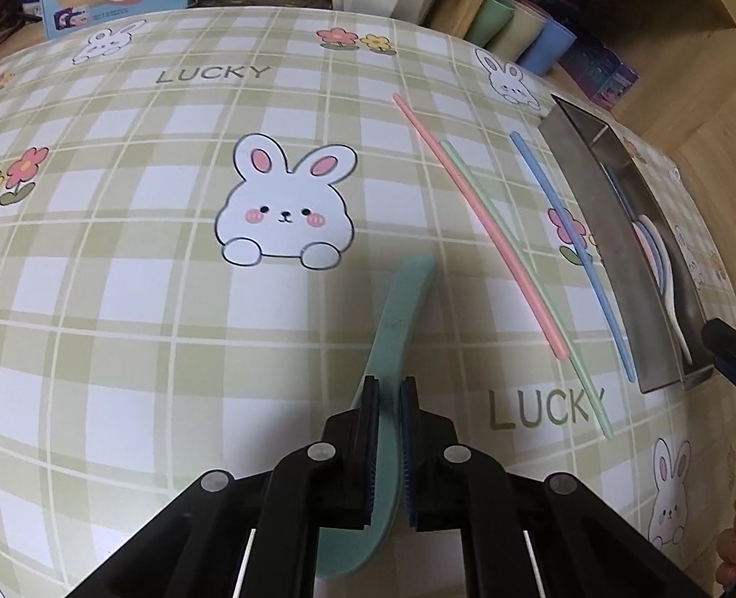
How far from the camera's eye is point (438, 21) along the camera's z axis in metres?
0.335

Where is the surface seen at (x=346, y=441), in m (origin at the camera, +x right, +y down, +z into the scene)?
(-0.006, 0.036, 0.082)

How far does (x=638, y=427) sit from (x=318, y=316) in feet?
0.725

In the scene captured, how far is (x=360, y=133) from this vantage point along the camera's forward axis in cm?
20.9

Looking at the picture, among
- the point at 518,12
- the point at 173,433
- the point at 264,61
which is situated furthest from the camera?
the point at 518,12

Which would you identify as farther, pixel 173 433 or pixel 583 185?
pixel 583 185

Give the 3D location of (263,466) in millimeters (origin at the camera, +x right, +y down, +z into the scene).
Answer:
(-41, 65, 119)

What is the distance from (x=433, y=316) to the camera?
166 mm

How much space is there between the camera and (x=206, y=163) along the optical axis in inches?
6.71

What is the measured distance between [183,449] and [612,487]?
23.0 cm

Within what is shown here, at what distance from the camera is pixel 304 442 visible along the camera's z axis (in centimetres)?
12.8

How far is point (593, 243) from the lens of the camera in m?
0.232

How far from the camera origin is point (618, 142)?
0.266 meters

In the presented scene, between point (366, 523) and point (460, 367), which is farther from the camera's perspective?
point (460, 367)

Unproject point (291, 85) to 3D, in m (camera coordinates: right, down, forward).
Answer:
(-0.059, -0.157, 0.217)

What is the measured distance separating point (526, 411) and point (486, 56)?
38.4 cm

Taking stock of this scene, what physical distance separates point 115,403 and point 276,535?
10.9cm

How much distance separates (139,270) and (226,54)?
0.690 feet

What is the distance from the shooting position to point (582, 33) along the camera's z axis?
0.451 metres

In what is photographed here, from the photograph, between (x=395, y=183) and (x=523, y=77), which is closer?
(x=395, y=183)

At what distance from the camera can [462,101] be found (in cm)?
26.5

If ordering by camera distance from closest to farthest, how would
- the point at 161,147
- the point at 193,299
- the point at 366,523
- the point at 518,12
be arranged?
1. the point at 366,523
2. the point at 193,299
3. the point at 161,147
4. the point at 518,12

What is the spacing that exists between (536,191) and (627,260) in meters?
0.088
